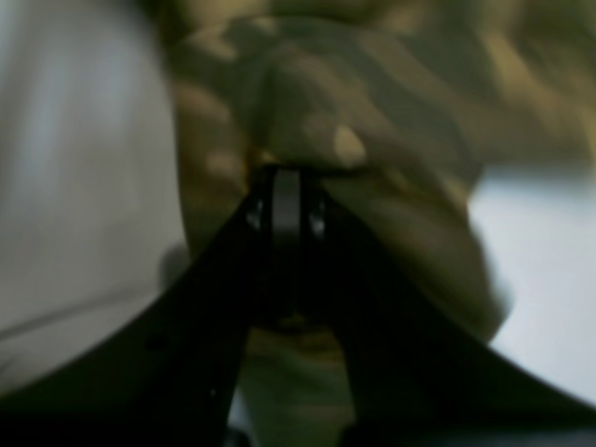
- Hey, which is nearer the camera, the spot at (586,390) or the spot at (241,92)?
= spot at (241,92)
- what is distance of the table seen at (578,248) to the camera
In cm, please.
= 11.3
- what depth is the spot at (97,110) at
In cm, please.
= 10.8
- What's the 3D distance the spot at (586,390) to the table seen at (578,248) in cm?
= 5.1
